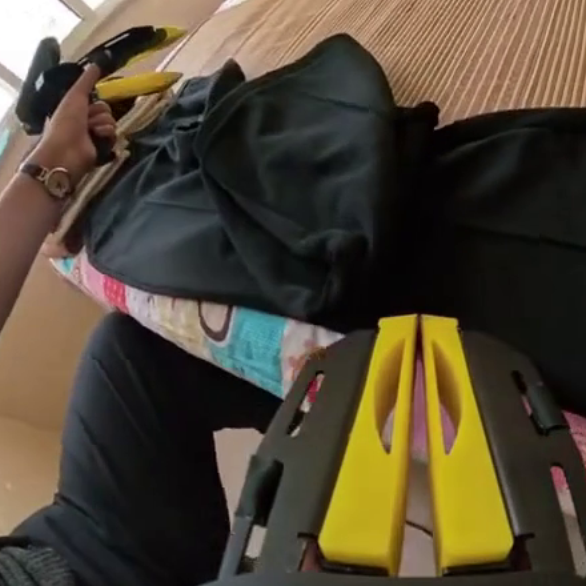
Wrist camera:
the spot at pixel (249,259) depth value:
13.5 inches.
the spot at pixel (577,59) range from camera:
10.6 inches.
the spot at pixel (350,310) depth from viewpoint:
10.7 inches.
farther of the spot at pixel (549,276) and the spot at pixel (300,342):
The spot at pixel (300,342).
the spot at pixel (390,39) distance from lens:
18.1 inches.
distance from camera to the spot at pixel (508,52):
12.9 inches.
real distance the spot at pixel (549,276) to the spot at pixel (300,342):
7.7 inches.
